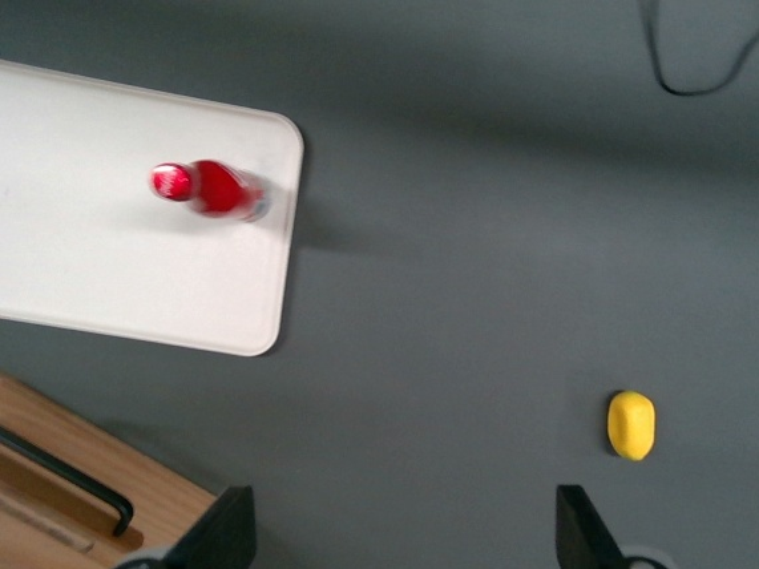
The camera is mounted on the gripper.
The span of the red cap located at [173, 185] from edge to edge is 3.1cm.
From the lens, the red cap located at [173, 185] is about 39.4cm away.
